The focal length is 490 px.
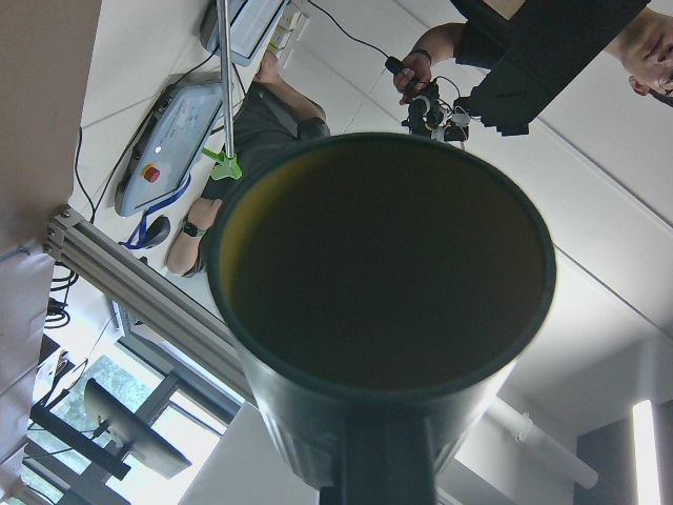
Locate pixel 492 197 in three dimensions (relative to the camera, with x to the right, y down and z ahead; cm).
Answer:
(4.3, -1.6, 13.4)

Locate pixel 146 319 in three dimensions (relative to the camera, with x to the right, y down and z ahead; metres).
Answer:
(-0.224, 0.075, 0.576)

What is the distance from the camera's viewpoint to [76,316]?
1168 mm

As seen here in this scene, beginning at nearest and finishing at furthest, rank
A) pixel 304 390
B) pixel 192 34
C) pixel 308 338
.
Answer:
pixel 304 390 < pixel 308 338 < pixel 192 34

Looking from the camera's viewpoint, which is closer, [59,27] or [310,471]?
[310,471]

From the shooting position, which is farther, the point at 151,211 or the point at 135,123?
the point at 151,211

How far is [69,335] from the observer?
122.4cm

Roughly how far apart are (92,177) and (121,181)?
0.342 ft

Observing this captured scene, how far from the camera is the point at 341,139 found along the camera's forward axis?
0.142 m

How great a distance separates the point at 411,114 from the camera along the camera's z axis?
106.0cm

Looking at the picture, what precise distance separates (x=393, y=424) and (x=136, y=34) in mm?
711

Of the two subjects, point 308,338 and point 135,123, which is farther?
point 135,123

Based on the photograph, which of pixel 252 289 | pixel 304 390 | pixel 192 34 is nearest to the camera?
pixel 304 390

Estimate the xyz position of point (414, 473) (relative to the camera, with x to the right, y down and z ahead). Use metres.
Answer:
(0.014, 0.040, 0.090)

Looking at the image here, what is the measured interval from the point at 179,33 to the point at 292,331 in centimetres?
72.7

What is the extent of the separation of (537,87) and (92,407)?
127.9 cm

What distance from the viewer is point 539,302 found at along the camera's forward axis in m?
0.114

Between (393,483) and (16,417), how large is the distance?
1102 millimetres

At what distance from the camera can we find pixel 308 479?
134 mm

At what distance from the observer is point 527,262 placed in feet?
0.421

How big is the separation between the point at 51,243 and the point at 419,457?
60.0 centimetres

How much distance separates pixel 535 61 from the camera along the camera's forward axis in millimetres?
853

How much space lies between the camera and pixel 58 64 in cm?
40.8
